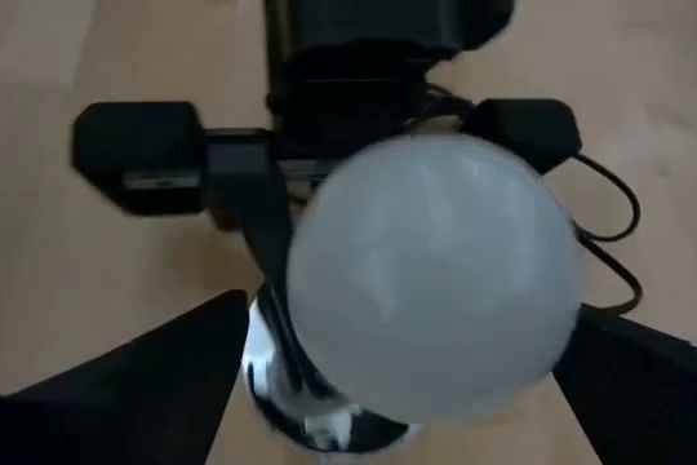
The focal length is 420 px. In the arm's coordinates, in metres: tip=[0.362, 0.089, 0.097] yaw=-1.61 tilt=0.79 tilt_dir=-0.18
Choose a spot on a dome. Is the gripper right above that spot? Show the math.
Dome: at (433, 277)
Where the gripper would land: (391, 305)
Offset right in the picture ~ 0.000 m
Offset up in the picture ~ -0.003 m
Picture right, in the arm's axes = (cos(yaw), sin(yaw)) = (cos(-1.61), sin(-1.61)) = (-0.039, -0.999)
Picture up, in the arm's axes = (-sin(yaw), cos(yaw)) = (0.999, -0.039)
Move = offset right * picture right + offset up * picture up = 0.000 * (-0.039, -0.999) + (-0.003) * (0.999, -0.039) = (-0.003, 0.000) m
New position = tip + move = (0.362, 0.089) + (-0.003, 0.000) = (0.359, 0.089) m
Length of the move = sqrt((-0.003)**2 + 0.000**2) = 0.003 m
Lined up (within 0.02 m)? 0.003 < 0.02, so yes
